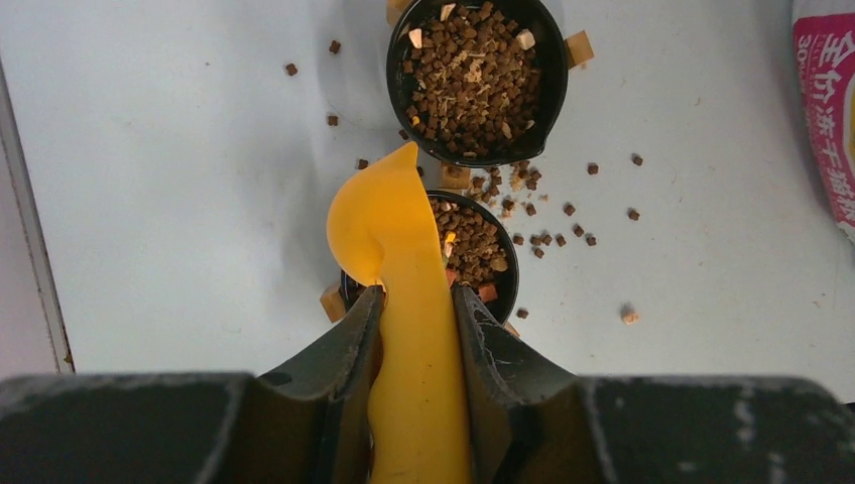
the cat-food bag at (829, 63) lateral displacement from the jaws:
Right: 0.30 m.
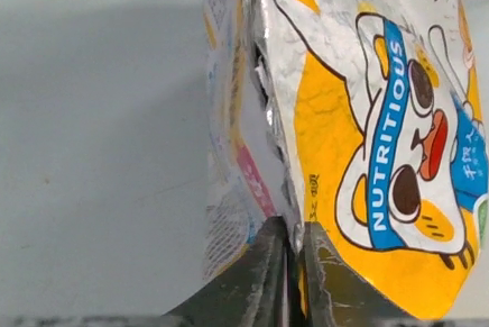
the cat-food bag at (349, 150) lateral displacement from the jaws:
Right: 0.02 m.
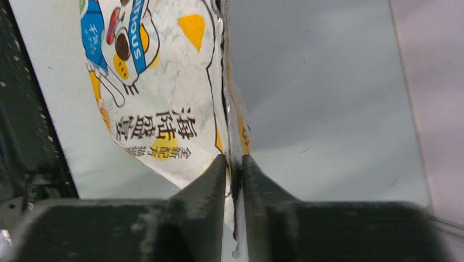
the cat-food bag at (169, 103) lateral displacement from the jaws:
Left: 0.05 m.
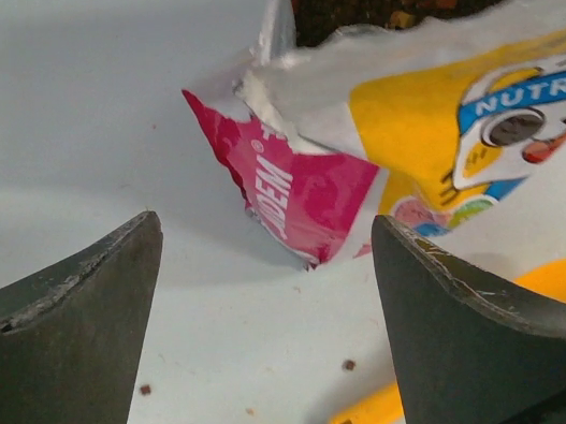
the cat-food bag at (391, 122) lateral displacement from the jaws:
Right: 0.05 m.
